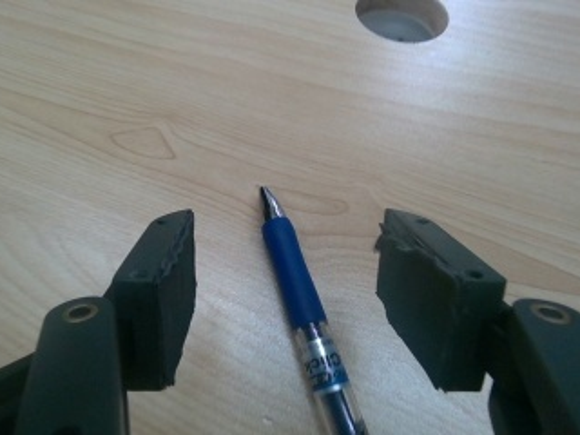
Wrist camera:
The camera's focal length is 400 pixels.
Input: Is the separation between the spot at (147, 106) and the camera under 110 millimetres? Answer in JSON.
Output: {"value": false}
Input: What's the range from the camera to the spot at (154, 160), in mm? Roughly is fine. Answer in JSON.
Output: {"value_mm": 160}
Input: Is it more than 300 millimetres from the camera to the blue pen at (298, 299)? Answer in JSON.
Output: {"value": false}
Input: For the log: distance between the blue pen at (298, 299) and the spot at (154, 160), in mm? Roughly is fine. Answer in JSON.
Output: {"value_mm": 84}
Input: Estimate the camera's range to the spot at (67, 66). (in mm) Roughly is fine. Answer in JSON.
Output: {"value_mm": 183}
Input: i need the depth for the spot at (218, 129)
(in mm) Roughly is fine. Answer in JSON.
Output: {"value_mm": 171}
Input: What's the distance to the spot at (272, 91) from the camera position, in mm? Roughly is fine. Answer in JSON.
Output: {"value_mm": 184}
